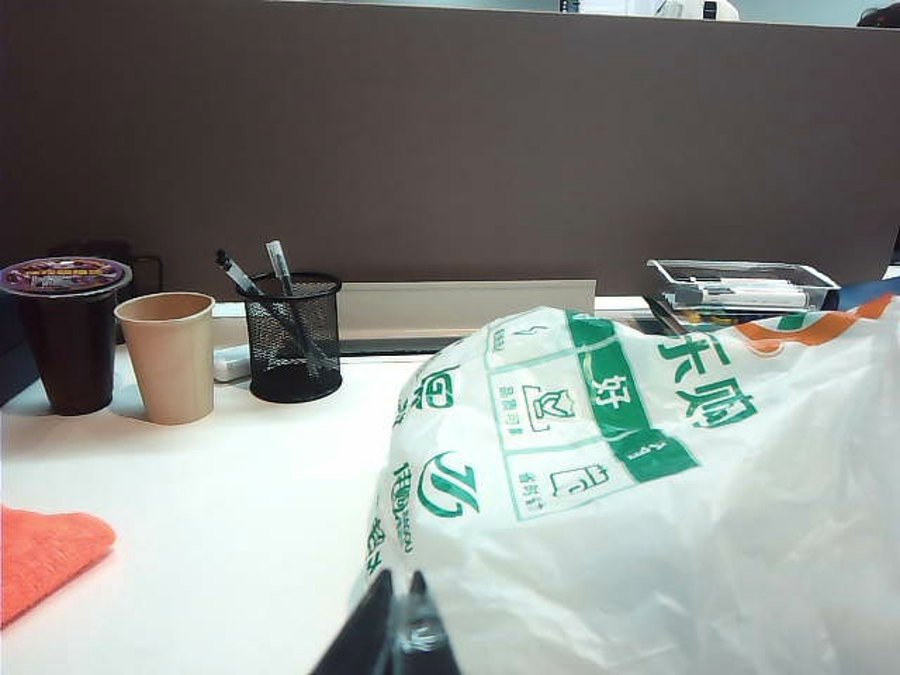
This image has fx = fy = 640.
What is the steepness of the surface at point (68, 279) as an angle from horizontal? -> About 7 degrees
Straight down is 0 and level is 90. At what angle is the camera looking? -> About 69 degrees
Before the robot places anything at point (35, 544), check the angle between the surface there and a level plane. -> About 7 degrees
